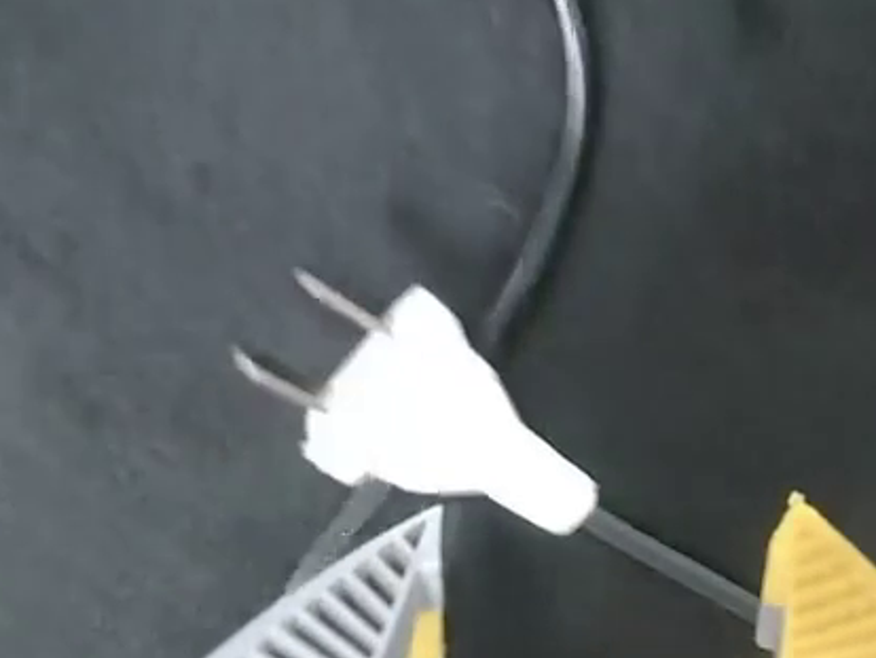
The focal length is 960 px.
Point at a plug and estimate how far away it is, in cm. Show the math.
Position in the image: (417, 415)
Endpoints: (342, 479), (483, 361)
Size in the image = √((483 − 342)² + (479 − 361)²) = 184 px
True size ≈ 2.7 cm
Distance from the camera = focal length × true size / size in the image = 960 × 2.7 / 184 = 14.1 cm
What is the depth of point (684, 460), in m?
0.150
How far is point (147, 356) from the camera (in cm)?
13.3
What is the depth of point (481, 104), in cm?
13.1
